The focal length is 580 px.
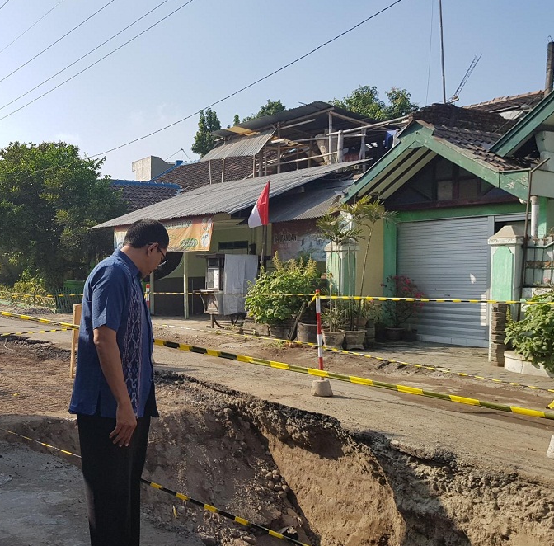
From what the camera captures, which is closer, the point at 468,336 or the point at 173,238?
the point at 468,336

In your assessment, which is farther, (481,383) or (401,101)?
(401,101)

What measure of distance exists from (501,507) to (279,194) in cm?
1060

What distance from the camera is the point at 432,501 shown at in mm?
4616

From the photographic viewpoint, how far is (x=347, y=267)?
36.7 feet

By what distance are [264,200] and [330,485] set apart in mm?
8078

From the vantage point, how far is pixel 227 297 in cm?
1340

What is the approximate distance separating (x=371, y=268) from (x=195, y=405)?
232 inches

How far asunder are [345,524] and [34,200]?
18162 mm

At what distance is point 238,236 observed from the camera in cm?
1600

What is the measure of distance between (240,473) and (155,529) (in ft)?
7.39

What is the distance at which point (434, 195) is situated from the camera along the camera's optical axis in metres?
11.2

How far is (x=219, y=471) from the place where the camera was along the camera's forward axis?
5.72 meters

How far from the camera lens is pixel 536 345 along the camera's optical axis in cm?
743

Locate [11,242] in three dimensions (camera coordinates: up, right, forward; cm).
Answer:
(102, -897, 1948)

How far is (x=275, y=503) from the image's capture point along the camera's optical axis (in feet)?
18.4

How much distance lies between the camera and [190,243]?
1421 cm

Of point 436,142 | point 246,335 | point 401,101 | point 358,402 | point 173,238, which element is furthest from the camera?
point 401,101

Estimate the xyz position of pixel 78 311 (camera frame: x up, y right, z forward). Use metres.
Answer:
(-0.52, -2.69, 7.82)

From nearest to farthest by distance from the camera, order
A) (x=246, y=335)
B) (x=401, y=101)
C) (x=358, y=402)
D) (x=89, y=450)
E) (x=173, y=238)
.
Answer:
(x=89, y=450) < (x=358, y=402) < (x=246, y=335) < (x=173, y=238) < (x=401, y=101)

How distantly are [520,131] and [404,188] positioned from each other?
2.85 m

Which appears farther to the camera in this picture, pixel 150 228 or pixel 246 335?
pixel 246 335

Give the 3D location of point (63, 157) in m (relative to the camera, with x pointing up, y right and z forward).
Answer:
(4.18, -7.77, 20.98)
